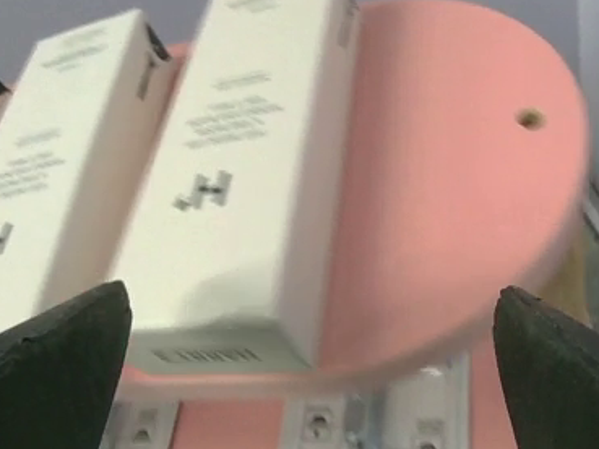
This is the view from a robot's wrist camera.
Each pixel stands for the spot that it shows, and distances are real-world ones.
dist point [353, 428] to point [174, 89]: 19.1 cm
measured depth of point [275, 146]: 19.5 cm
depth reading for point [174, 89]: 29.7 cm
distance camera to point [353, 428]: 32.9 cm
